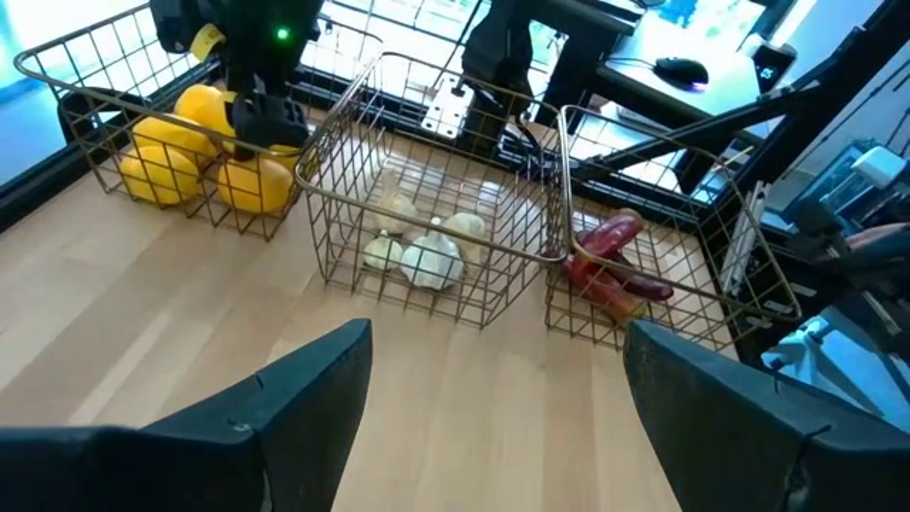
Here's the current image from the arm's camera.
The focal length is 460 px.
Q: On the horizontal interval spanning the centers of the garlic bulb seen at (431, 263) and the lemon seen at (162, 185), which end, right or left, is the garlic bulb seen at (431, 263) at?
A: right
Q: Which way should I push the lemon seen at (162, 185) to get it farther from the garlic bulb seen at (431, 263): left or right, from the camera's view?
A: left
